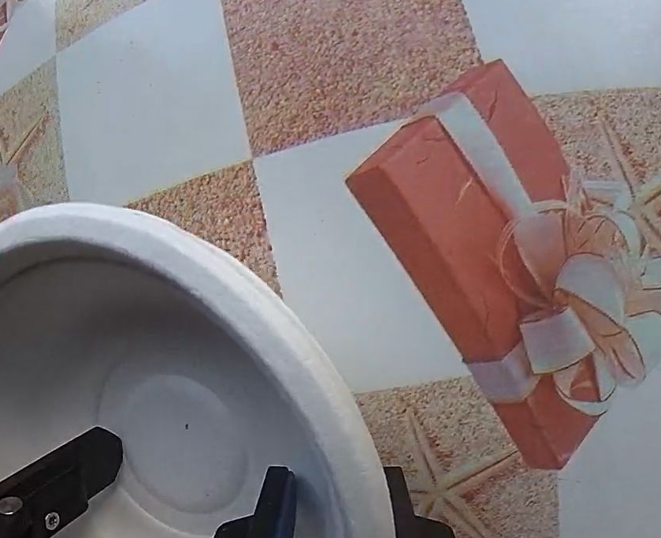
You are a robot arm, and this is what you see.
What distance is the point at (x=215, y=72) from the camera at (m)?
~0.12 m
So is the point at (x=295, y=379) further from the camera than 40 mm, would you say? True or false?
true
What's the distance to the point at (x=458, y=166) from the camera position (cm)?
~11 cm
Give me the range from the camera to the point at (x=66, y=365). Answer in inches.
~5 in
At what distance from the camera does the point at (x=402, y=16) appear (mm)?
~110 mm
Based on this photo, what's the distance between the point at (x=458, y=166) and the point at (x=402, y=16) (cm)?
~4 cm
